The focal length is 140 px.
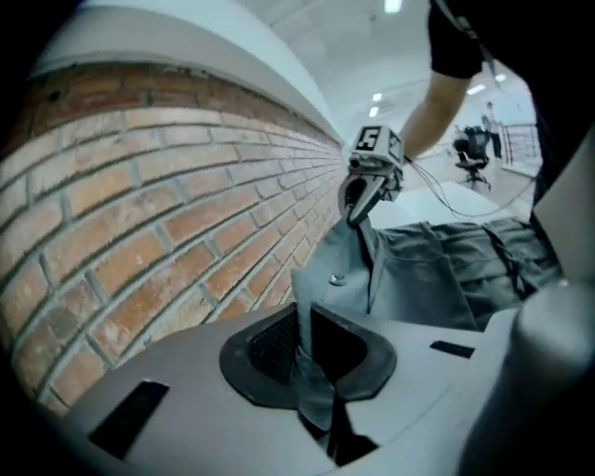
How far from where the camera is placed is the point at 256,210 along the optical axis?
34.3cm

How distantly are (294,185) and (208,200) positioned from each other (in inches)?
14.26

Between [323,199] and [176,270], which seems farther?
[323,199]

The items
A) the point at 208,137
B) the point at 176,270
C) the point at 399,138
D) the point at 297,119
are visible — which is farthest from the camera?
the point at 297,119

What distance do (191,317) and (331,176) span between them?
1.224m

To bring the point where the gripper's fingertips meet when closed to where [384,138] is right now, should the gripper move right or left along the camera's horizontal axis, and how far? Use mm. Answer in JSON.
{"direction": "right", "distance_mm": 133}

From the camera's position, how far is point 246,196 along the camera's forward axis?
1.068 ft

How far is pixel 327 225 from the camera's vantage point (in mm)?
754

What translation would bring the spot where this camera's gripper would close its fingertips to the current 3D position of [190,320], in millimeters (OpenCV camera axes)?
(-182, 79, 56)

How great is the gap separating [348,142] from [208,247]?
10.037 feet

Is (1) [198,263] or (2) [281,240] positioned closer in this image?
(1) [198,263]

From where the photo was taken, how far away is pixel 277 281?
1.156ft

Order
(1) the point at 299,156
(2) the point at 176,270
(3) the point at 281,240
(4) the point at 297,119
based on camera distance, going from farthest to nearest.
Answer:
(4) the point at 297,119
(1) the point at 299,156
(3) the point at 281,240
(2) the point at 176,270

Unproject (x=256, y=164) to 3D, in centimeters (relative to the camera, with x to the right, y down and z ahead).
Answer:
(-13.2, -21.4, 37.5)

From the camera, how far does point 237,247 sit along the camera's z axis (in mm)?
278

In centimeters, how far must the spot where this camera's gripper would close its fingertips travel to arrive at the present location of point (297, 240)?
36.7

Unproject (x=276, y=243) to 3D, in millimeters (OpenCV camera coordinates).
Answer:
(-68, 18, 383)

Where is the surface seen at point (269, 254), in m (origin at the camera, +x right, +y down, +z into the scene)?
(-0.081, 0.045, 0.350)

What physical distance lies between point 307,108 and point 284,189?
66.6cm

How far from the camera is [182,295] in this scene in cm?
16.9

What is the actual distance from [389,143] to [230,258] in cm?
35.8

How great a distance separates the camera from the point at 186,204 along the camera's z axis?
0.662ft

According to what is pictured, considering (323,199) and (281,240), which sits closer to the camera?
(281,240)

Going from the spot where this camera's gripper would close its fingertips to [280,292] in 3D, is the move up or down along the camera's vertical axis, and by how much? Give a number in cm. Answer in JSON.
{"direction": "down", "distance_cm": 9.3}

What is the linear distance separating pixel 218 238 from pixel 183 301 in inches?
4.97

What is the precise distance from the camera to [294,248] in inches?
17.58

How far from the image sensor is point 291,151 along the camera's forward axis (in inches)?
23.16
